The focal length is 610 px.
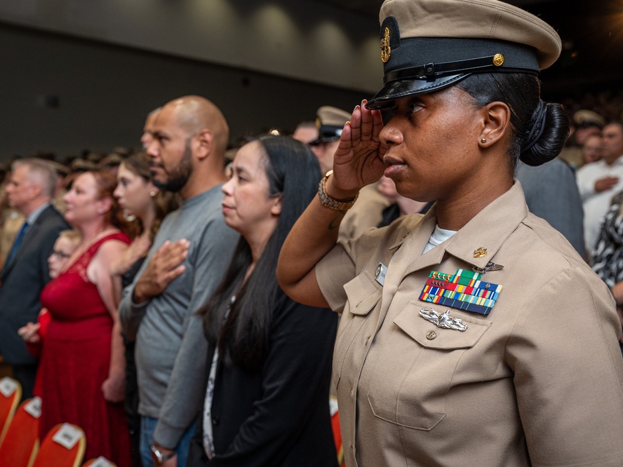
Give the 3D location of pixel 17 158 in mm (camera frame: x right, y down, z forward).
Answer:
(-4250, -1089, 8805)

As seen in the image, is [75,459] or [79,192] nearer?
[75,459]

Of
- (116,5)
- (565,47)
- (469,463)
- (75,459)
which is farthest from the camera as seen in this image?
(116,5)

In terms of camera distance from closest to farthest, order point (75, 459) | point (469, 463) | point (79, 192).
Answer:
point (469, 463), point (75, 459), point (79, 192)

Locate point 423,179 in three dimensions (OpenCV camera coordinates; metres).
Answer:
(0.18, -0.09, 1.01)

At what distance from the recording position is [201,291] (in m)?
2.11

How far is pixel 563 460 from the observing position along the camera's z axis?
862 millimetres

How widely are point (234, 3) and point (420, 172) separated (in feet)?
33.7

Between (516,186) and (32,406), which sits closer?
(516,186)

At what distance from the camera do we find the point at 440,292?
101 centimetres

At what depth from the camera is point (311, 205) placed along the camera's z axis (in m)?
1.32

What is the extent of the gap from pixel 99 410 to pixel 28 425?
2.05 feet

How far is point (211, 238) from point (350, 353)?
1206mm

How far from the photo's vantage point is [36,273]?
3.70 meters

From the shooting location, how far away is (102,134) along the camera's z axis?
34.3 ft

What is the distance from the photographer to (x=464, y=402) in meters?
0.92

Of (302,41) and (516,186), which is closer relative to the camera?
(516,186)

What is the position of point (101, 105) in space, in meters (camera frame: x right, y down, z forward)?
(-3.55, -2.16, 10.32)

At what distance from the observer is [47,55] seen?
364 inches

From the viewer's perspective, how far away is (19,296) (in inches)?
144

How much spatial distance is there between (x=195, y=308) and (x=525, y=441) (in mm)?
1356

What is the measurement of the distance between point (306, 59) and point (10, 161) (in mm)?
5672

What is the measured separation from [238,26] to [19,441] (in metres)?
9.31
